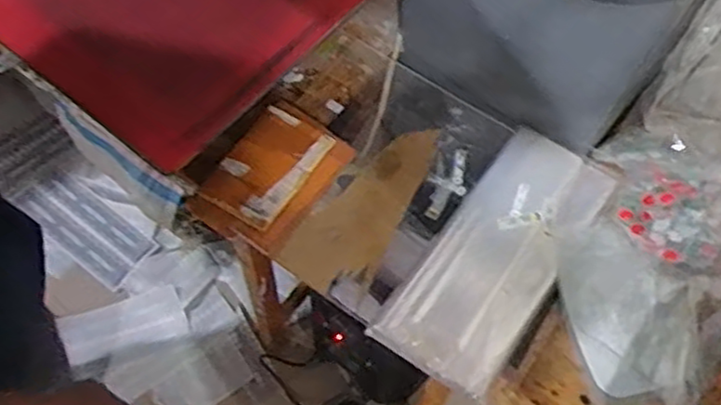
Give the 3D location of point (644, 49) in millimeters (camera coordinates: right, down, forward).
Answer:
(311, -167, 773)

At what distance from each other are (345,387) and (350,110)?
73.4cm

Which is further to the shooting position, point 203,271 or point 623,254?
point 203,271

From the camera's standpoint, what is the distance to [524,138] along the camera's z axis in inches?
37.95

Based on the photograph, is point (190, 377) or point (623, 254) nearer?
point (623, 254)

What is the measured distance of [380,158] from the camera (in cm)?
96.4

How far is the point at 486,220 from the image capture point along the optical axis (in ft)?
2.908

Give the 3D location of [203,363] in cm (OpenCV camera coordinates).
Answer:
(-35.2, 36.2, 158.6)

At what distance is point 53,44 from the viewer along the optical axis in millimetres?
1055

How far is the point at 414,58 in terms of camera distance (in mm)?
1035

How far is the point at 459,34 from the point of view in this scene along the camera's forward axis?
3.161 ft

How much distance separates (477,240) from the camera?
2.873 feet

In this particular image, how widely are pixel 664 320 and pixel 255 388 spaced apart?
0.979 meters

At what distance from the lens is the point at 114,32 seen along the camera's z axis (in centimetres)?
101.8

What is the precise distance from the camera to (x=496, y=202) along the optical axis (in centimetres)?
89.3

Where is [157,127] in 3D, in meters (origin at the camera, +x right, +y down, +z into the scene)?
(-0.352, -0.130, 1.223)

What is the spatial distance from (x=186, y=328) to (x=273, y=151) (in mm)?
865

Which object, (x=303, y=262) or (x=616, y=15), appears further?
(x=303, y=262)

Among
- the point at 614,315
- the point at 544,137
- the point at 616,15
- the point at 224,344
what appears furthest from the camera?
the point at 224,344

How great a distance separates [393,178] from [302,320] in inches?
29.91

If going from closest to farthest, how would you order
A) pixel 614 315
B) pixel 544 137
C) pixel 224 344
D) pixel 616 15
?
pixel 616 15 < pixel 614 315 < pixel 544 137 < pixel 224 344

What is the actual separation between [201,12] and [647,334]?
74.1cm

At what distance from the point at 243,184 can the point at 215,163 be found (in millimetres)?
47
